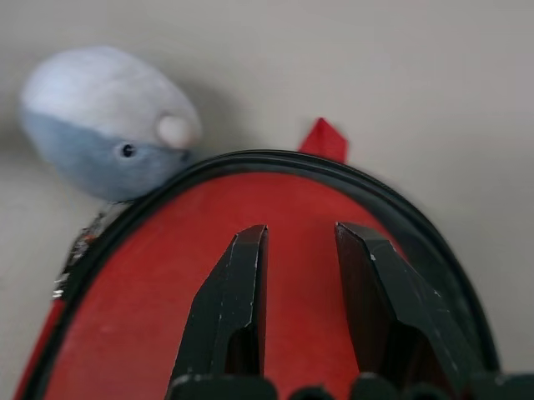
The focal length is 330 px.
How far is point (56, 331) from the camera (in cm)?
14.0
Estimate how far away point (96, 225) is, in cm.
17.1
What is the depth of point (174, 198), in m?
0.163
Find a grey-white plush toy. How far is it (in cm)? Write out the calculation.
Pixel: (109, 121)
Edges: (61, 171), (154, 69)
Span in pixels = √((154 − 61)² + (171 − 69)²) = 138 px
Physical span ≈ 6.4 cm
Distance from the camera = focal length × physical span ÷ span in pixels = 330 × 6.4 ÷ 138 = 15.3 cm
